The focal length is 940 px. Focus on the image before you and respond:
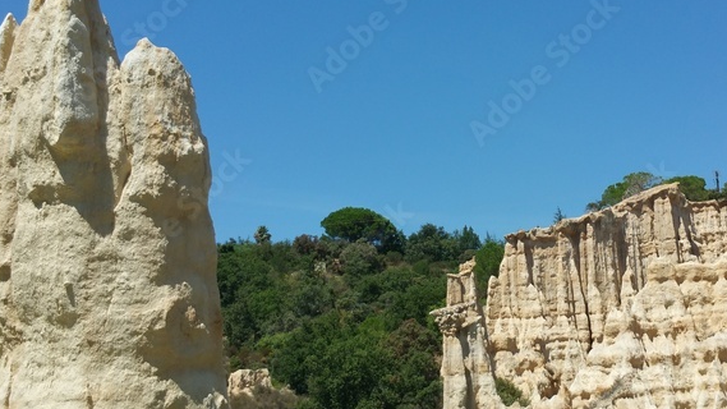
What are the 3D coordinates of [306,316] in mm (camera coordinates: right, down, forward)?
(-3254, 6437, 54814)

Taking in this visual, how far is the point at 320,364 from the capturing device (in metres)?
40.5

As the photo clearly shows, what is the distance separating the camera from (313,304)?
55.7m

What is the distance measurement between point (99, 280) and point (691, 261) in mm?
17823

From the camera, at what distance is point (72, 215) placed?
47.3 ft

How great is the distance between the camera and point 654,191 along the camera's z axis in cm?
2920

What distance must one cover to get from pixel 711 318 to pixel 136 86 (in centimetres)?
1681

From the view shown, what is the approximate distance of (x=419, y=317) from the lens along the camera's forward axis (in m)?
48.4

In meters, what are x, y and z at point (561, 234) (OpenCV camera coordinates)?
(6.60, 1.01, 31.01)

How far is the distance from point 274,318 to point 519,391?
92.4 feet

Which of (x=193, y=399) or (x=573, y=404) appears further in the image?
(x=573, y=404)

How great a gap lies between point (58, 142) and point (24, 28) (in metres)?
2.53

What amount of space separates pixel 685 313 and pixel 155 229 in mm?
16261

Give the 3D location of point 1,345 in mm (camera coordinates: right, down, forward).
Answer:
(-5425, 2136, 14848)

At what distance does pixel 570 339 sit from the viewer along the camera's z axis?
97.6 feet

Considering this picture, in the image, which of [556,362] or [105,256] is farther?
[556,362]

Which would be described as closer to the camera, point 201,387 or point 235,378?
point 201,387

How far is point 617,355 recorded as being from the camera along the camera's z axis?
25956 mm

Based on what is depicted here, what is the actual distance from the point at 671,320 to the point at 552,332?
5234 millimetres

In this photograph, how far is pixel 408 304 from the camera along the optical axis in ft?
163

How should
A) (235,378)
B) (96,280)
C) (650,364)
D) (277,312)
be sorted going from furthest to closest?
1. (277,312)
2. (235,378)
3. (650,364)
4. (96,280)

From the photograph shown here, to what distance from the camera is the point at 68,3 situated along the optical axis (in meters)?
15.0

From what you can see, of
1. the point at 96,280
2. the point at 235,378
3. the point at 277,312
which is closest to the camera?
the point at 96,280
